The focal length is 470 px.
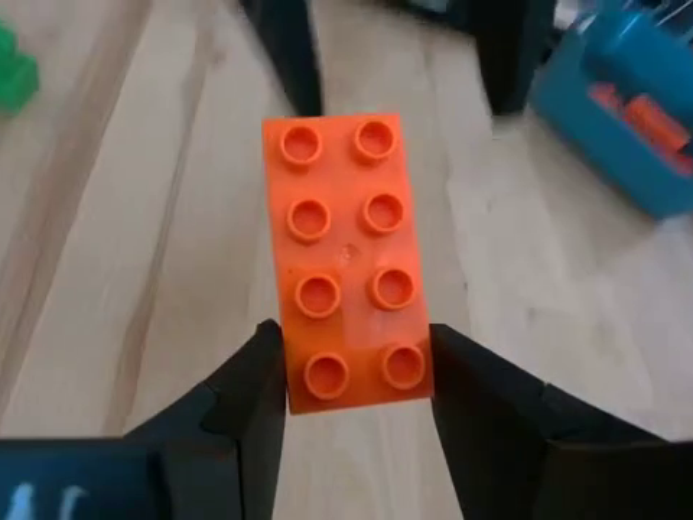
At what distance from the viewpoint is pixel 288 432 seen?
0.703ft

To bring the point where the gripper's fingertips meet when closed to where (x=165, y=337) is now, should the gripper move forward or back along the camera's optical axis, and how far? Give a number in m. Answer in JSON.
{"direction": "forward", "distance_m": 0.105}

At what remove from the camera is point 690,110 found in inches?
18.92

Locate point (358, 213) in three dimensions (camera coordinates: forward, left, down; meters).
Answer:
(0.100, -0.002, -0.010)

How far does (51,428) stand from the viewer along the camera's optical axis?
0.581 feet

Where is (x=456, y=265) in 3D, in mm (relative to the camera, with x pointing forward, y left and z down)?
(313, -72, 3)

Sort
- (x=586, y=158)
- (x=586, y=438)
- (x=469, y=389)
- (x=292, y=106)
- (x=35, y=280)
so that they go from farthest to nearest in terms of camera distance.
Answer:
(x=586, y=158)
(x=35, y=280)
(x=292, y=106)
(x=469, y=389)
(x=586, y=438)

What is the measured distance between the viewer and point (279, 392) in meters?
0.08

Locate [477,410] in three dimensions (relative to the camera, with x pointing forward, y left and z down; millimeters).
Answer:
(78, -21, 25)

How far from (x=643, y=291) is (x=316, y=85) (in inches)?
13.95

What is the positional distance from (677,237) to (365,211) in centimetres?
44.8

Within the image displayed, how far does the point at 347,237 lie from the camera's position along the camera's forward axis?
3.89 inches

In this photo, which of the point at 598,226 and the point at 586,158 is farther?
the point at 586,158

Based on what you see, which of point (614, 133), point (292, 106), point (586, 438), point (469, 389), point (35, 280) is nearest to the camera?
point (586, 438)

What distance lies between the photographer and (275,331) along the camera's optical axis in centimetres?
9.8

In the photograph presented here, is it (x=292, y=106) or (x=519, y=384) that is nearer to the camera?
(x=519, y=384)

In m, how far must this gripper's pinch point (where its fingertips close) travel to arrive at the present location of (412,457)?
0.15

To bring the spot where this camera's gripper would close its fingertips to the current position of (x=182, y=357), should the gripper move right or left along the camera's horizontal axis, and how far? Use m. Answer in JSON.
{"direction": "left", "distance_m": 0.079}

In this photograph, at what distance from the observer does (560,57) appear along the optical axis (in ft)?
1.37

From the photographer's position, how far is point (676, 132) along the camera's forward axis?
1.512 feet

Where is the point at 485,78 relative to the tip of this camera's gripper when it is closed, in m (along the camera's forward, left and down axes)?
(0.042, -0.042, -0.077)

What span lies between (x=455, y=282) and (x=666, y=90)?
35.5 centimetres

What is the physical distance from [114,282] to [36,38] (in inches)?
7.09

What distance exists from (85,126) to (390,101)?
228mm

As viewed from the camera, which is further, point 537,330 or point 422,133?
point 422,133

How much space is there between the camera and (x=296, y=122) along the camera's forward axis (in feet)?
0.33

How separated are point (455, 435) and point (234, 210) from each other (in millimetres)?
208
